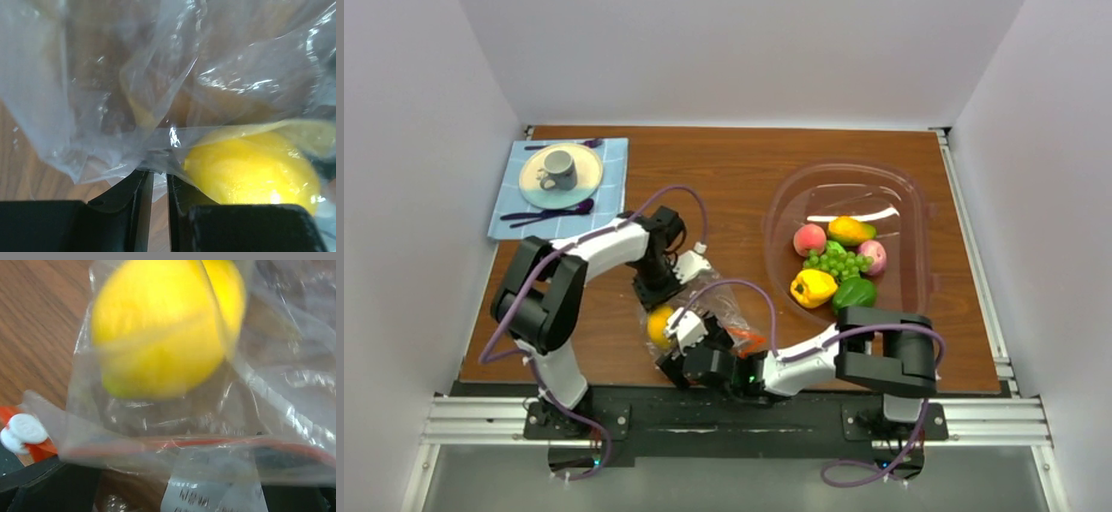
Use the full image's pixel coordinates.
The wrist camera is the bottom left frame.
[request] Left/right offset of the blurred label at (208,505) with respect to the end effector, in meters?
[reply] 0.018 m to the right
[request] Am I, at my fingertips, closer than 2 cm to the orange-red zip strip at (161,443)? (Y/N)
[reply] Y
